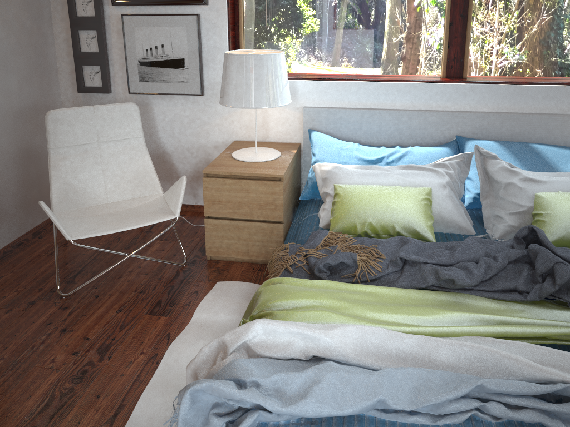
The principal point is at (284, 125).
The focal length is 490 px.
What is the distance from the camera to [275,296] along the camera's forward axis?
1.63 m

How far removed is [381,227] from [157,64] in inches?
68.5

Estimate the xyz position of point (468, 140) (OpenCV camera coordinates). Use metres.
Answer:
(1.03, 0.08, 2.73)

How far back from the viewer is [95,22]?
305 centimetres

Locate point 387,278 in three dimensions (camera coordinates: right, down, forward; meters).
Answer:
(0.37, 0.56, 1.78)

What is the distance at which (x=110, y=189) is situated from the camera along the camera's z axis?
8.96 feet

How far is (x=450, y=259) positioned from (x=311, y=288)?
1.71ft

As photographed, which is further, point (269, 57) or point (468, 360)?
point (269, 57)

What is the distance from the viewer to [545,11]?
2.76m

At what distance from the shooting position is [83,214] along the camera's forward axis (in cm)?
256

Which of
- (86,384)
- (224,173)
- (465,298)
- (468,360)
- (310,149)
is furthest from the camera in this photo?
(310,149)

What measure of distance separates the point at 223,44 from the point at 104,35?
2.54 feet

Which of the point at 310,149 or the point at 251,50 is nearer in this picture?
the point at 251,50

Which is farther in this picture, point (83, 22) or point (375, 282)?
point (83, 22)

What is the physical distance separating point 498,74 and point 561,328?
1744 mm

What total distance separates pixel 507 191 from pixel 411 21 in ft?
3.78

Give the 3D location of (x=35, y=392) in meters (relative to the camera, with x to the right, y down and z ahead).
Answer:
(-0.89, 0.95, 1.73)

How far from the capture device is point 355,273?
1824 mm

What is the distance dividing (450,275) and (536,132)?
1.46 metres

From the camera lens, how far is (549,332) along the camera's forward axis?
145 centimetres

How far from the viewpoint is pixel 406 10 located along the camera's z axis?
114 inches

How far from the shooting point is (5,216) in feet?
9.20

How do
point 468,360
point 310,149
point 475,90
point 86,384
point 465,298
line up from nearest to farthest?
point 468,360
point 465,298
point 86,384
point 475,90
point 310,149
